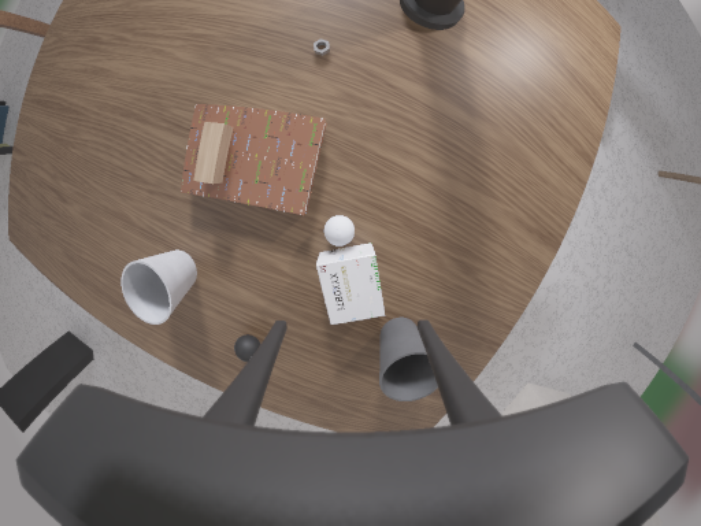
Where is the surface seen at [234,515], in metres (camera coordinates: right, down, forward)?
(-0.011, 0.025, 0.018)

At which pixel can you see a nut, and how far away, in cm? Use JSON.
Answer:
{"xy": [321, 51], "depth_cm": 27.2}

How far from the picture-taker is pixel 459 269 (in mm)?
375

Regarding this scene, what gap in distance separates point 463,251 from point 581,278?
5.232 feet

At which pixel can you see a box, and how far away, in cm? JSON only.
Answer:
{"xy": [351, 284], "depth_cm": 32.2}

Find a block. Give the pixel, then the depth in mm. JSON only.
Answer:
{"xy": [212, 152], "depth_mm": 268}

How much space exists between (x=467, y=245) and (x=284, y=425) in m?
1.765

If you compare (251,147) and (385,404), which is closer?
(251,147)

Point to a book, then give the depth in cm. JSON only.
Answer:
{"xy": [259, 156], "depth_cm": 29.7}

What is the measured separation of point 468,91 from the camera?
0.297 m

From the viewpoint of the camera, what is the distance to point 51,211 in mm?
324

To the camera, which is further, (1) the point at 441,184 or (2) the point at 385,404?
(2) the point at 385,404

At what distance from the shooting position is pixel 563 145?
31.6cm

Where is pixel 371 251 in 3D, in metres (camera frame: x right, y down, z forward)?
(0.025, -0.014, 0.324)

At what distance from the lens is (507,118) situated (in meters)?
0.307

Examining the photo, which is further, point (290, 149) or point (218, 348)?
point (218, 348)

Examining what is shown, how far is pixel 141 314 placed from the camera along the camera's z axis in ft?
0.965

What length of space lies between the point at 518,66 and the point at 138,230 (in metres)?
0.630

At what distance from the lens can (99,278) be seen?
37.1 cm

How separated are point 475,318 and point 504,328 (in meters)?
0.067

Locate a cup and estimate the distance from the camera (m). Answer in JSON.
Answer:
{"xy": [407, 370], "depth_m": 0.367}

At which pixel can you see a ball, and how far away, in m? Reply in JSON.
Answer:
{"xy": [338, 230], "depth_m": 0.318}

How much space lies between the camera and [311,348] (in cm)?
41.2
